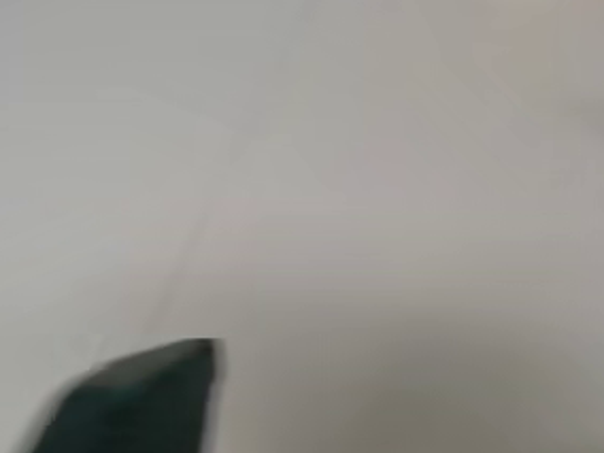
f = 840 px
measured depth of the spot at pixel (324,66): 37.7 centimetres
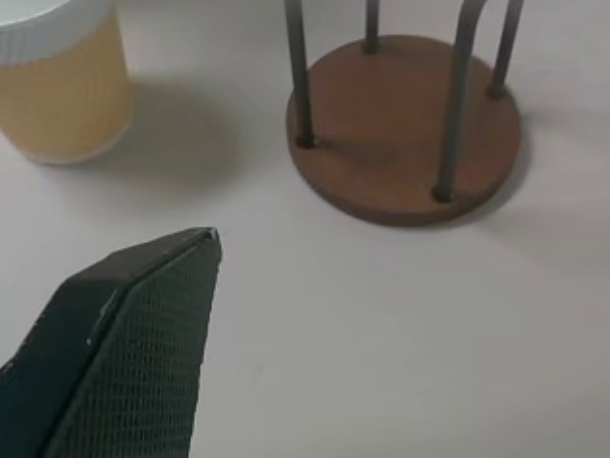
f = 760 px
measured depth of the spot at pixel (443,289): 29.3 centimetres
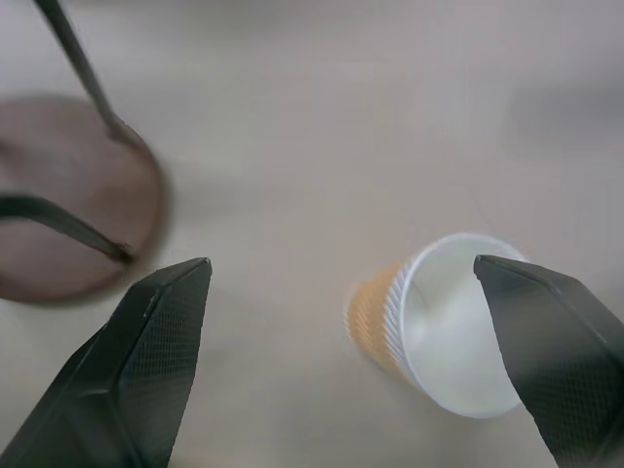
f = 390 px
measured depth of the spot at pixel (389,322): 16.4 centimetres
